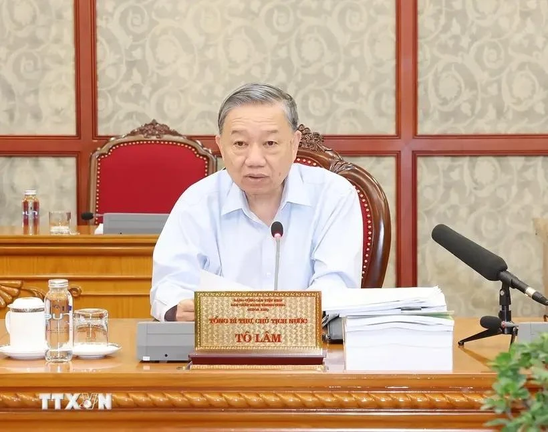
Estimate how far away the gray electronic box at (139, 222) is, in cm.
669.6
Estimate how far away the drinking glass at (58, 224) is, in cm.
679.8
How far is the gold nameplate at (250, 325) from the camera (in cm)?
478.7
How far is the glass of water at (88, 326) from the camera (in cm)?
497.5
